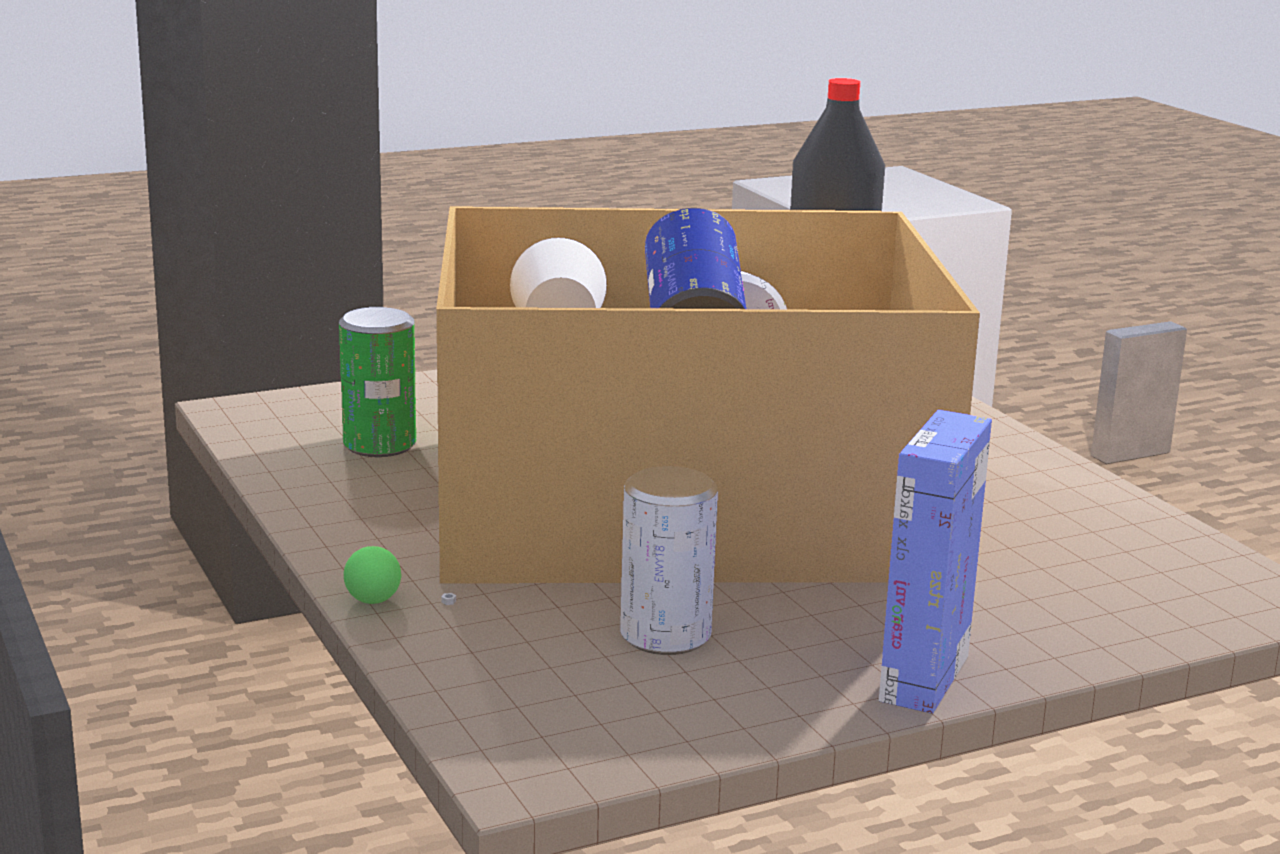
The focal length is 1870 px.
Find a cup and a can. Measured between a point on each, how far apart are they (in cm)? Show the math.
Cup: at (558, 276), depth: about 150.6 cm
Can: at (378, 381), depth: about 164.0 cm
Difference across the image: about 18.3 cm
Depth difference = 164.0 - 150.6 = 13.4 cm
Total distance = sqrt(difference across the image^2 + depth difference^2) = sqrt(18.3^2 + 13.4^2) = 22.7 cm
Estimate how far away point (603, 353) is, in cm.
137.4
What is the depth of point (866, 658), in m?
1.337
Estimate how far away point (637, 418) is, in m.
1.394
